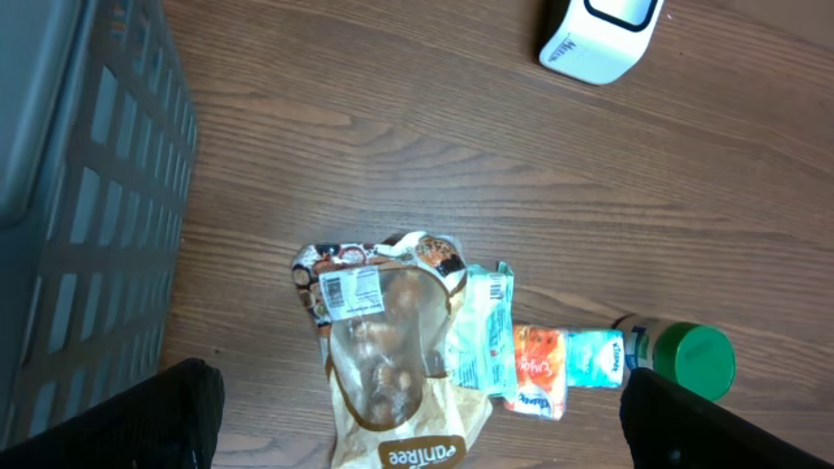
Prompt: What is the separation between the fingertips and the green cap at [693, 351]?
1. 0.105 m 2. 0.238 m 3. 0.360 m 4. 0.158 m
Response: 3

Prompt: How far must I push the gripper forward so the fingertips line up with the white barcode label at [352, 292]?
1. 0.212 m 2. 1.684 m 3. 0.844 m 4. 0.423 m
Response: 1

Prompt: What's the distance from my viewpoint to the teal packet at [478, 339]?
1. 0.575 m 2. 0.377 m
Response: 2

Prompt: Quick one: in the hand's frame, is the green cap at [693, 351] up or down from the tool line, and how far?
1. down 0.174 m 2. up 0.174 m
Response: 1

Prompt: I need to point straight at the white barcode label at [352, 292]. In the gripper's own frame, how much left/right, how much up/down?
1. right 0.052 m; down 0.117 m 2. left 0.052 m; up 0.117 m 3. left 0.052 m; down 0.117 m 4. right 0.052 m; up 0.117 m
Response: 3

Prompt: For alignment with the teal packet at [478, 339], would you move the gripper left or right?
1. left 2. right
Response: 2

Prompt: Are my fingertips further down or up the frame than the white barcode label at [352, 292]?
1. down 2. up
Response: 1

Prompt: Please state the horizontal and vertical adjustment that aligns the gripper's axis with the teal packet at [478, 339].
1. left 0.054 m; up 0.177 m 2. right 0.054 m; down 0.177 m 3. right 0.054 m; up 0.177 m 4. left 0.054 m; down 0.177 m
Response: 2

